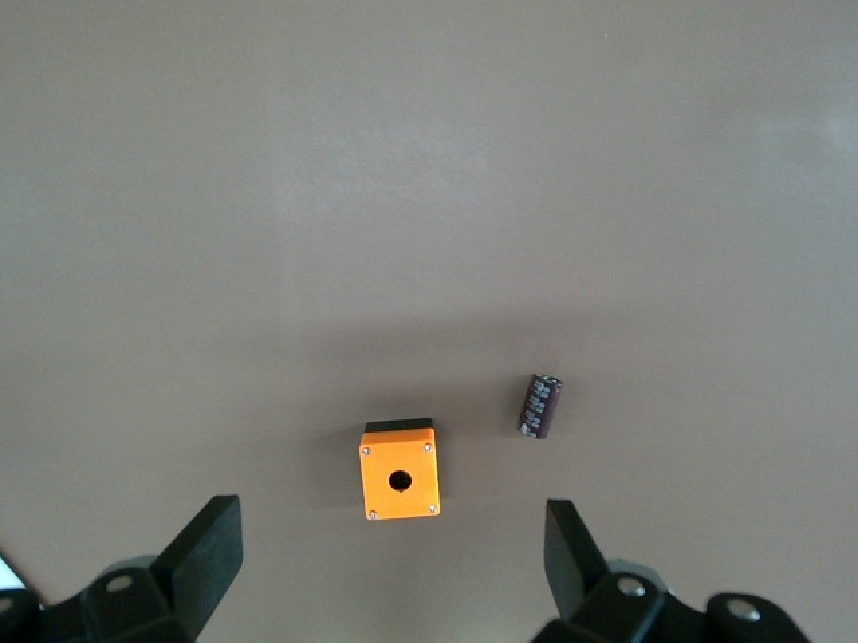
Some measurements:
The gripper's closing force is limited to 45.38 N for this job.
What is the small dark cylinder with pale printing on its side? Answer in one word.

Capacitor

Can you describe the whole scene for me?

An orange and black box with a round hole and a screw at each corner sits on a plain grey surface, with a small dark printed cylinder to its right. Two black gripper fingers reach in from the bottom left and bottom right.

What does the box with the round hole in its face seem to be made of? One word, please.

Plastic

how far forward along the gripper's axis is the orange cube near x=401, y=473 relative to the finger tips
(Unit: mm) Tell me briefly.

Estimated 336mm.

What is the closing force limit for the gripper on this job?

The closing force limit is 45.38 N.

